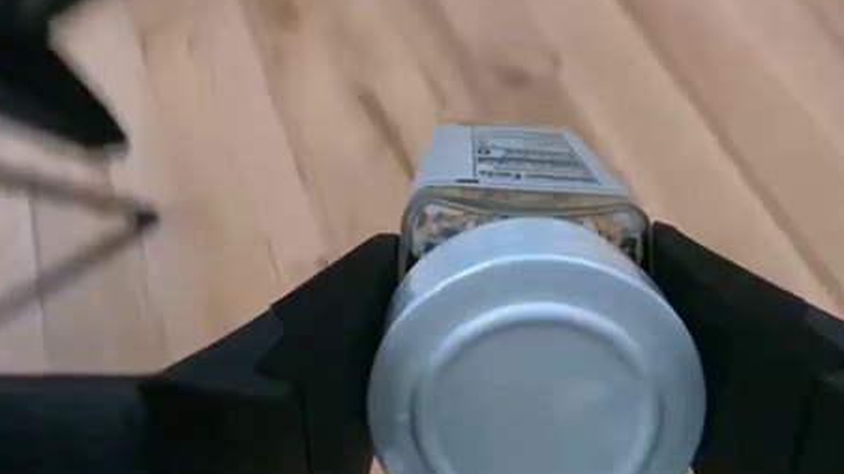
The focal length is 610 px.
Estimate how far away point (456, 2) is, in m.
0.392
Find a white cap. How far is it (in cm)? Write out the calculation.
Location: (541, 383)
Opposite edges: (379, 352), (694, 352)
Size in pixels = 694 - 379 = 315 px
True size ≈ 3.8 cm
Depth = focal length · true size / size in pixels = 610 · 3.8 / 315 = 7.4 cm
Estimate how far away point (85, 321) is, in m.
0.411
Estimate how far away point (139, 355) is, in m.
0.387
